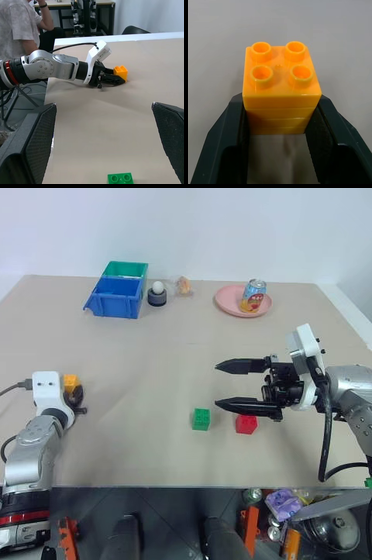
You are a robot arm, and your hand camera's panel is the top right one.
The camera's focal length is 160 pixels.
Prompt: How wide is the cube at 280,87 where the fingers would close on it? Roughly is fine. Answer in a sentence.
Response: I'd estimate 3cm.

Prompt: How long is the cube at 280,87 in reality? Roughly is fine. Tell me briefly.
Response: 5cm.

